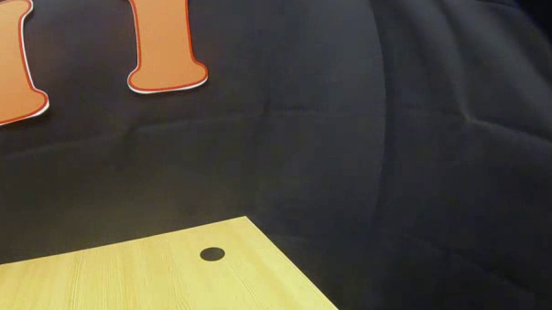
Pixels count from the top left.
I'd like the distance from the camera to the surface at <376, 217>. (in centimetres) Say it as you would aloud. seventy centimetres
I'd like the distance from the camera to the surface at <178, 80>. (in centimetres) Say it as you would aloud. fifty-four centimetres
I'd like the distance from the camera to the surface at <282, 198>. (in centimetres) Say it as you would aloud. seventy-six centimetres
I'd like the distance from the camera to the surface at <261, 146>. (in centimetres) Say it as you would aloud. sixty-eight centimetres
I'd like the distance from the camera to the surface at <94, 74>. (in centimetres) Say it as you would aloud. forty-five centimetres
I'd like the distance from the camera to the surface at <333, 129>. (in centimetres) Say it as you would aloud. seventy-five centimetres
Let me know the depth of the surface at <40, 201>. (in centimetres) Say it as you would aloud. forty-six centimetres
